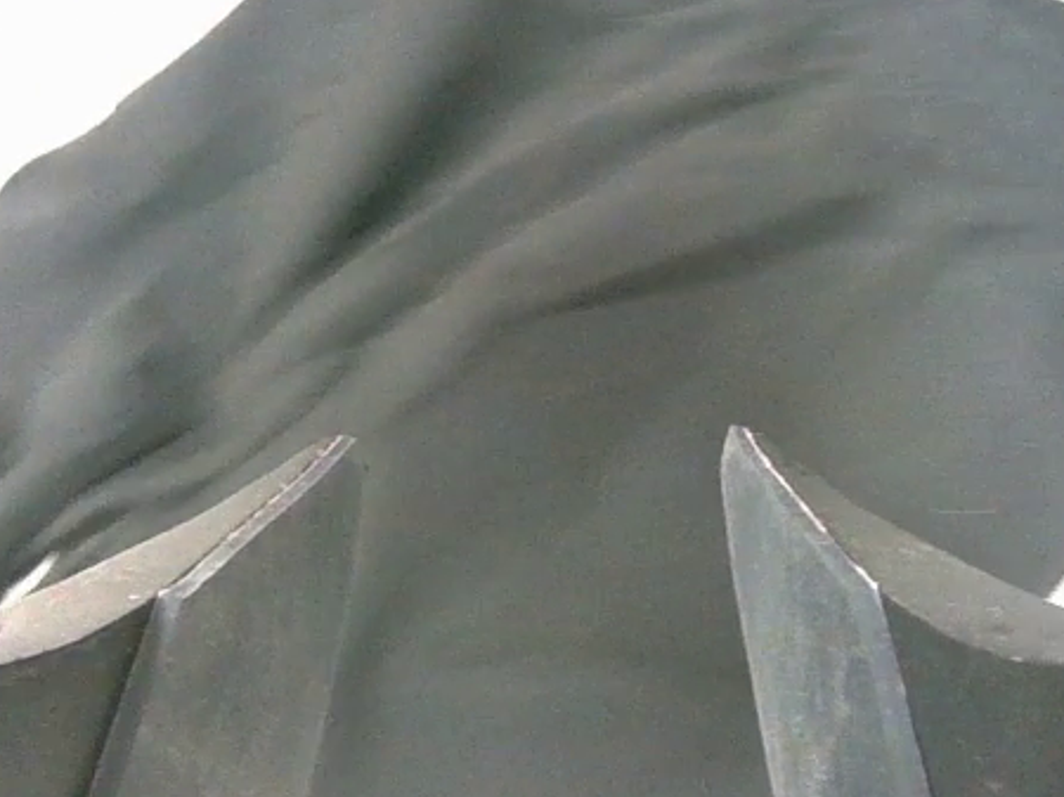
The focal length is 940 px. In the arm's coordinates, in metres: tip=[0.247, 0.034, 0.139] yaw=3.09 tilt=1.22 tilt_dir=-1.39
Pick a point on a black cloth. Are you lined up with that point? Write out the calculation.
Black cloth: pixel (646, 128)
Spot straight below the gripper: (793, 505)
Error right in the image ≈ -0.014 m
Error up in the image ≈ 0.091 m
Image right, in the arm's axes = (cos(yaw), sin(yaw)) = (cos(3.09), sin(3.09)) = (-0.999, 0.052)
Image up, in the arm's axes = (-sin(yaw), cos(yaw)) = (-0.052, -0.999)
Move = error right × image right + error up × image up = -0.014 × (-0.999, 0.052) + 0.091 × (-0.052, -0.999) = (0.009, -0.092) m
New position = tip + move = (0.247, 0.034) + (0.009, -0.092) = (0.256, -0.058) m
Length of the move = √(0.009² + (-0.092)²) = 0.092 m
Lined up (within 0.02 m)? 0.092 ≥ 0.02, so no
